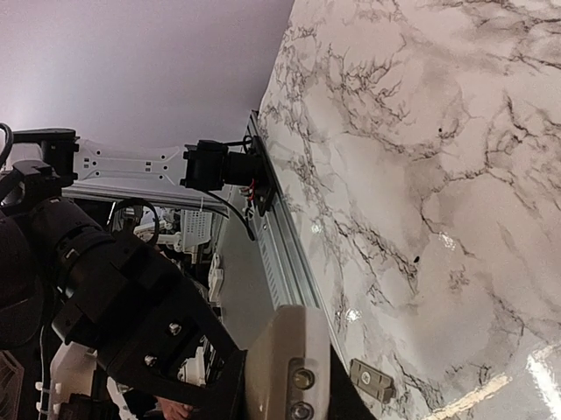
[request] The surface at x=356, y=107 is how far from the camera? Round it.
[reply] Roughly 11 inches
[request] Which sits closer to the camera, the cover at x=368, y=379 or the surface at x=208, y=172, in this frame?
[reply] The cover at x=368, y=379
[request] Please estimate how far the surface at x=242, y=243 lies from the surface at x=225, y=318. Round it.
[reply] Roughly 10 inches
